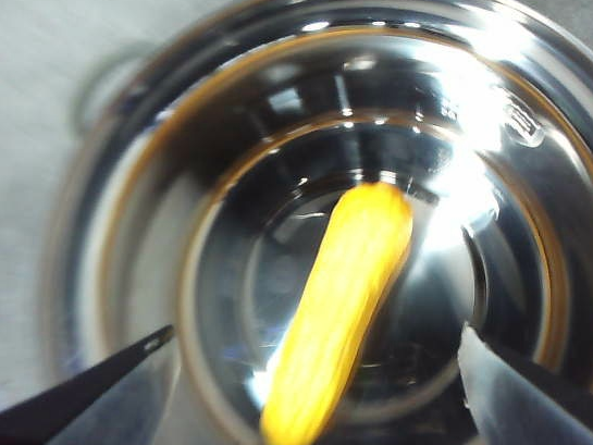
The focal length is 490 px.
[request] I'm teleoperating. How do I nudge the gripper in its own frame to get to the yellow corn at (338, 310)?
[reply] right 0.9 centimetres, down 3.4 centimetres and forward 7.7 centimetres
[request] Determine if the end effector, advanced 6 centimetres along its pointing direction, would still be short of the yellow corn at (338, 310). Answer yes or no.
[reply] yes
